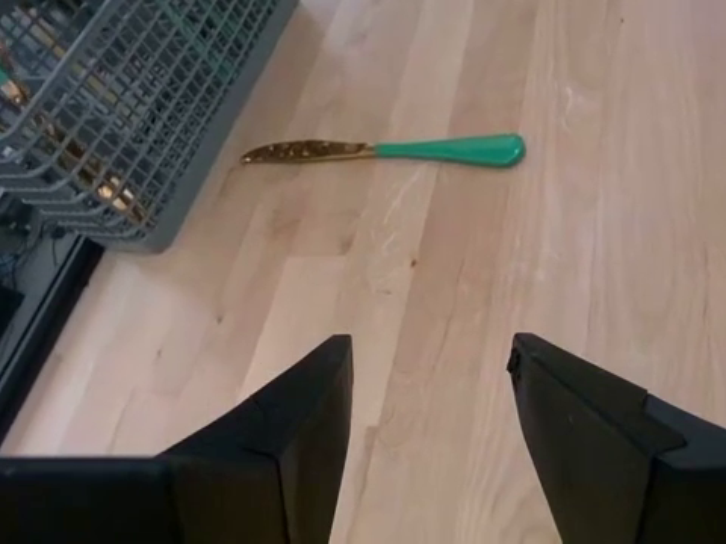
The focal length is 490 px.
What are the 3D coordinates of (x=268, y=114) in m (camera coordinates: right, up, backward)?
(-0.080, 0.135, -0.423)

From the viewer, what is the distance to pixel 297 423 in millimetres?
67

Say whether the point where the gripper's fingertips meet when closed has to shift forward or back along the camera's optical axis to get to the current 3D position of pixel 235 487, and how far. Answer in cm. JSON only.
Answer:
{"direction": "back", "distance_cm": 6.2}

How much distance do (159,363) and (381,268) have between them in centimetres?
16.8

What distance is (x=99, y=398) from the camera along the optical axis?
0.35m

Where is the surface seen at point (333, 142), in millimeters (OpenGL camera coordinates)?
(-21, 94, -360)

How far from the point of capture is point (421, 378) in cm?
24.3

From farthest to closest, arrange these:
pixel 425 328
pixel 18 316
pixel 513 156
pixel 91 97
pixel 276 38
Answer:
pixel 18 316
pixel 276 38
pixel 91 97
pixel 513 156
pixel 425 328

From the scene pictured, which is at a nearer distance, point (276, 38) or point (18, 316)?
point (276, 38)

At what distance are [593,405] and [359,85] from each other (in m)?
0.36

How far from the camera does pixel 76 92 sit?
1.021 ft

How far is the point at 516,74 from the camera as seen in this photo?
0.32 m

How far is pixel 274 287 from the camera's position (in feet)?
1.05

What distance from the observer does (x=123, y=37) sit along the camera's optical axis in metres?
0.33

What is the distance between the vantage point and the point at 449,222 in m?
0.28

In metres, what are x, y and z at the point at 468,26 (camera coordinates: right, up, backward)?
(0.078, 0.183, -0.362)

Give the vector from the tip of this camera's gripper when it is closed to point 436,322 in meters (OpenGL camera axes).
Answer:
(0.023, -0.006, -0.145)

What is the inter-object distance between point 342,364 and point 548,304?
0.557ft

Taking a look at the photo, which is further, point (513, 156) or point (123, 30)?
point (123, 30)

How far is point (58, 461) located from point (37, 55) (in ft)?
1.33

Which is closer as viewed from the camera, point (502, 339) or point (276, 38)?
point (502, 339)

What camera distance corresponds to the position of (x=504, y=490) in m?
0.20

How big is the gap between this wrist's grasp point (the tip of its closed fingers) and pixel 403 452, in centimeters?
13.6

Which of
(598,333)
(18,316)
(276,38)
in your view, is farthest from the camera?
(18,316)

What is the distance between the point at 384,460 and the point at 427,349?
0.06 meters

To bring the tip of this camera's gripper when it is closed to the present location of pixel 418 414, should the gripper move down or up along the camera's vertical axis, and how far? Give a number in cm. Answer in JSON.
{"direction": "down", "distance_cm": 4.9}

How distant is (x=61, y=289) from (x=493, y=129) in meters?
0.36
